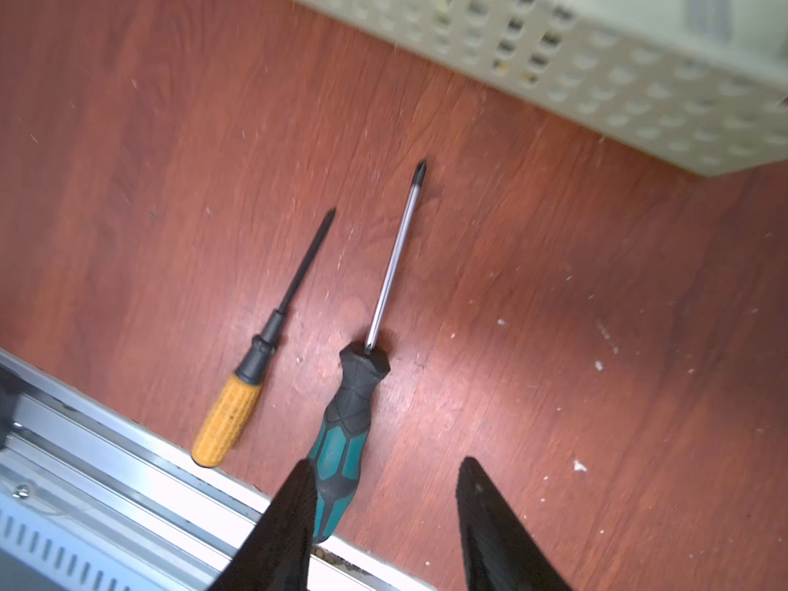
Q1. Along the line the hand is pointing, how far ahead of the fingertips does the screwdriver at (229, 413) lie?
1: 13.1 inches
2: 1.5 inches
3: 3.0 inches
4: 6.3 inches
A1. 3

Q2. Left or right of the gripper: the screwdriver at (229, 413)?
1: left
2: right
A2. 1

